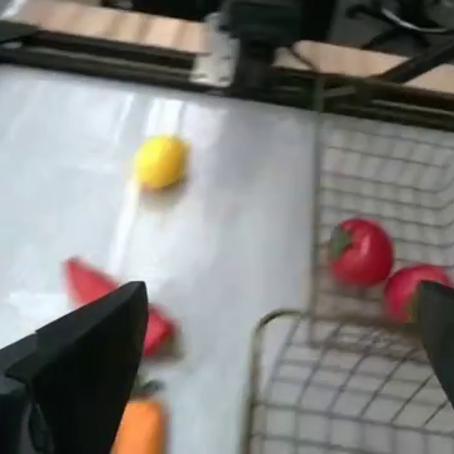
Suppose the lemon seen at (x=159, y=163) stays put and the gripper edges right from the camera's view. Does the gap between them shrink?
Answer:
No.
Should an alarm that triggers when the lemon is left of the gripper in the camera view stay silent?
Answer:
No.
